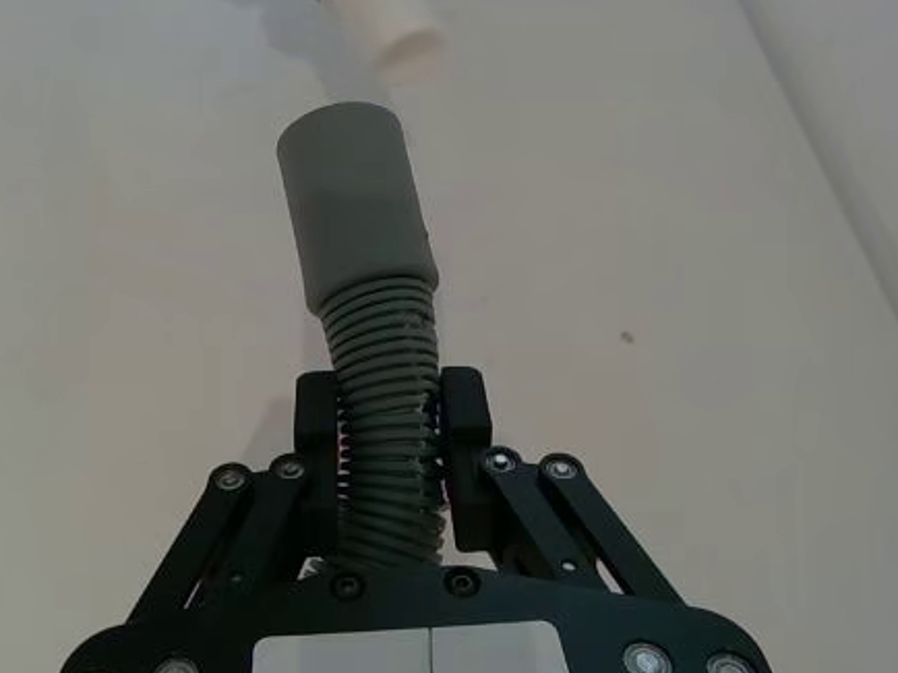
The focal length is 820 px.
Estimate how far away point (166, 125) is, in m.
0.291
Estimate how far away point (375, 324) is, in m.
0.171
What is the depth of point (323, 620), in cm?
11.1
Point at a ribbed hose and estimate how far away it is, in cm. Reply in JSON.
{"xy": [379, 322], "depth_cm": 17.1}
